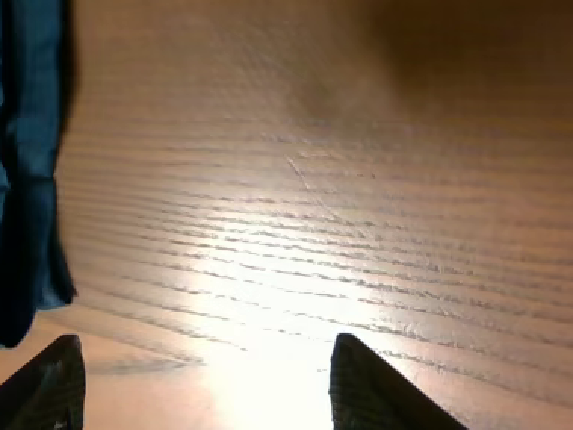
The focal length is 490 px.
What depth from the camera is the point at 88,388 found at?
208 millimetres

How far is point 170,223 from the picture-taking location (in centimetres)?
17.9

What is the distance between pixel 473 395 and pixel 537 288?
42 millimetres

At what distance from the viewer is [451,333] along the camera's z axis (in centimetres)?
17.1

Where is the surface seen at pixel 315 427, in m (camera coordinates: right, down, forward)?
(0.010, 0.080, 0.191)

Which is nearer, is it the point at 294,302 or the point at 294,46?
the point at 294,46

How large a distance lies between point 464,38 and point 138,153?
111mm

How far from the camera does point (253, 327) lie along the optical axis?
18.4 cm

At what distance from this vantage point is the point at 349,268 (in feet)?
0.561

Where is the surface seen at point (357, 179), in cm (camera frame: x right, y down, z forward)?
(2.2, -1.2, 16.3)

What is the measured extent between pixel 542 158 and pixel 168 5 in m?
0.123

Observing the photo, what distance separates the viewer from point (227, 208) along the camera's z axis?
0.568ft

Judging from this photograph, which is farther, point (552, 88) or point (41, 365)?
point (552, 88)

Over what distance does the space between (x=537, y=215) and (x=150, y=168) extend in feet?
0.408

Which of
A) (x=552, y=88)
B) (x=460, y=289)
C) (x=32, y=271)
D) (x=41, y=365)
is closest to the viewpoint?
(x=41, y=365)

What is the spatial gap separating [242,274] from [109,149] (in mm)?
68

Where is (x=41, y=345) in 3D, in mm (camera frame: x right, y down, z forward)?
(-110, 59, 208)

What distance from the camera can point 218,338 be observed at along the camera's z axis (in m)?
0.188

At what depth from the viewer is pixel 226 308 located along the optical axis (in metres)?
0.184

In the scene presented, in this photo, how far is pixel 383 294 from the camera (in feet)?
0.562

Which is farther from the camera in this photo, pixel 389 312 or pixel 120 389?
pixel 120 389

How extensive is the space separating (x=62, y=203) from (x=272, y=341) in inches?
3.86

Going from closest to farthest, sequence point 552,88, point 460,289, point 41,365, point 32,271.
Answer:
point 41,365 < point 552,88 < point 460,289 < point 32,271
